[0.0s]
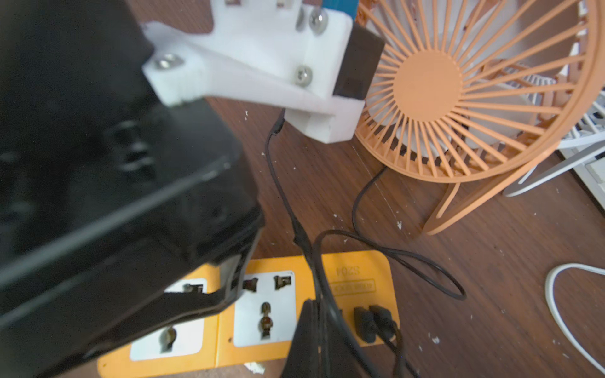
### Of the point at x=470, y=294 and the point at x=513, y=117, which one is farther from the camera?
My answer is the point at x=470, y=294.

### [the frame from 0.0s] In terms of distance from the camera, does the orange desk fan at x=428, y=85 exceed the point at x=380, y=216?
No.

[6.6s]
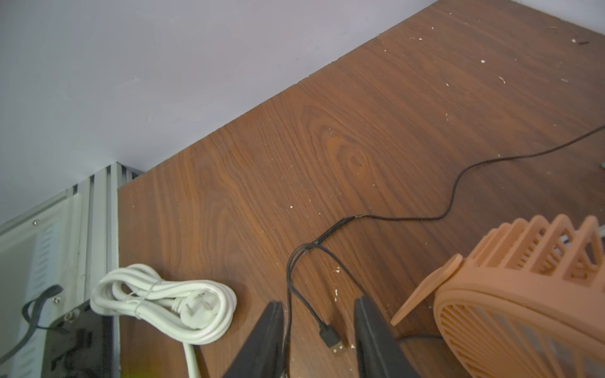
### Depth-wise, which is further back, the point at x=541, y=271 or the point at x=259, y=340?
The point at x=541, y=271 sits farther back.

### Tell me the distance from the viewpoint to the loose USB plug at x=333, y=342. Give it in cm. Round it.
I'd say 19 centimeters.

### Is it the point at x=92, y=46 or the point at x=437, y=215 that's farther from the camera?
The point at x=92, y=46 is more distant.

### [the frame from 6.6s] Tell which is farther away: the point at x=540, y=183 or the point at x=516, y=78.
That would be the point at x=516, y=78.

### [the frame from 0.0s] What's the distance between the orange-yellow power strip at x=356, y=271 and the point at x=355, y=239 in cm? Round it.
About 4 centimeters.

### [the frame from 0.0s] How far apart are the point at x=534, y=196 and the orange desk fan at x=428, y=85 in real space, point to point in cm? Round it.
approx 18 centimeters

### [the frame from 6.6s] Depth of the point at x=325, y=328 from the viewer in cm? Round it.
It's about 20 centimeters away.

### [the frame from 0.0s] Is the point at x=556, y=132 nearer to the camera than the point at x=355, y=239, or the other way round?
The point at x=556, y=132 is in front.

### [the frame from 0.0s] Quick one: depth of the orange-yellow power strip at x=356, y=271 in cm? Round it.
Roughly 13 centimeters from the viewpoint.

